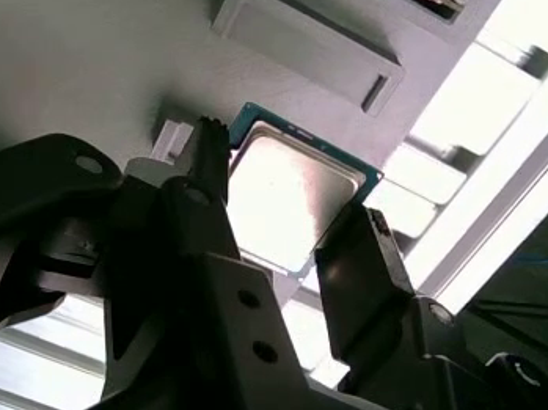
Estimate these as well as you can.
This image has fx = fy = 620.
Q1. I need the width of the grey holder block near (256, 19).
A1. ~0.6 in

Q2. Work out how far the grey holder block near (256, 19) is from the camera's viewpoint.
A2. ~7.1 in

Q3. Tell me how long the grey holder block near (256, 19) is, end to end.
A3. ~2.3 in

